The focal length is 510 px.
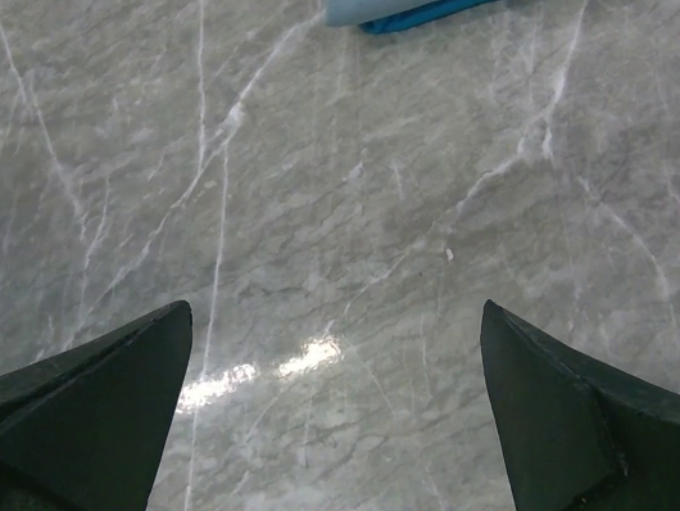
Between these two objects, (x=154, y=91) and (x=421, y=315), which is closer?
(x=421, y=315)

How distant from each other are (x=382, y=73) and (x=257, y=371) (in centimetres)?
21.7

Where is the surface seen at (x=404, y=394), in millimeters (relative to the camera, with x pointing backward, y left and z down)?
(-297, -38, 82)

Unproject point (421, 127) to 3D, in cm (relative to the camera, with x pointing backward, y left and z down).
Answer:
(-33.2, -5.4, -8.4)

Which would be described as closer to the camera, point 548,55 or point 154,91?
point 548,55

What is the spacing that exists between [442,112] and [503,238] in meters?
0.094

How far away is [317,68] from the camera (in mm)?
361

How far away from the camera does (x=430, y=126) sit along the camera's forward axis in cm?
33.1

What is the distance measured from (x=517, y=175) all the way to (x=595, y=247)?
63 millimetres

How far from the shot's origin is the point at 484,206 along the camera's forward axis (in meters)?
0.310

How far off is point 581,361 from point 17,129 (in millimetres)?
465

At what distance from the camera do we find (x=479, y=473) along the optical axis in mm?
278

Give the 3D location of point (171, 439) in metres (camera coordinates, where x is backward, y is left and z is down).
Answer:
(-0.326, 0.109, 0.119)

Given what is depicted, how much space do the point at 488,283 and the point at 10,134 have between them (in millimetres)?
397

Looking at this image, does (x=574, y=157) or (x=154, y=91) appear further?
(x=154, y=91)

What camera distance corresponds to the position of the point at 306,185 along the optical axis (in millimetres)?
343

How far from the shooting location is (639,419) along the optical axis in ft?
0.219

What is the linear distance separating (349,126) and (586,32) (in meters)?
0.165

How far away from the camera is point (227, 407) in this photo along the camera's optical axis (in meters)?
0.322

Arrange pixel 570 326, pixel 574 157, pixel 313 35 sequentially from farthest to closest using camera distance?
pixel 313 35, pixel 574 157, pixel 570 326

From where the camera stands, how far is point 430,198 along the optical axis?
320 mm

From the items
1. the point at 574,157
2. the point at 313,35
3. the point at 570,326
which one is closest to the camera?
the point at 570,326

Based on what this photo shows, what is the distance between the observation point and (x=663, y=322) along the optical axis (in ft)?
0.891
